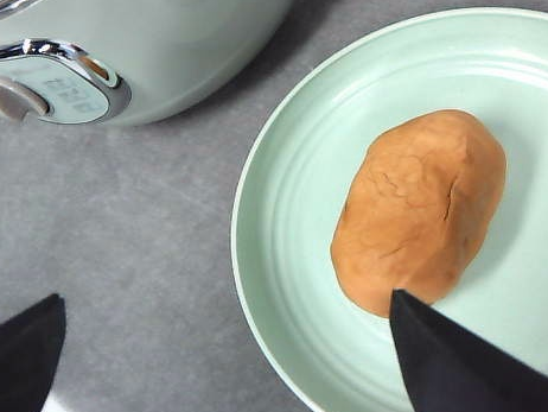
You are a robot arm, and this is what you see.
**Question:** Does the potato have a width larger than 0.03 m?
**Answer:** yes

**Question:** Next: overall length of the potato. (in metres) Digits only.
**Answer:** 0.089

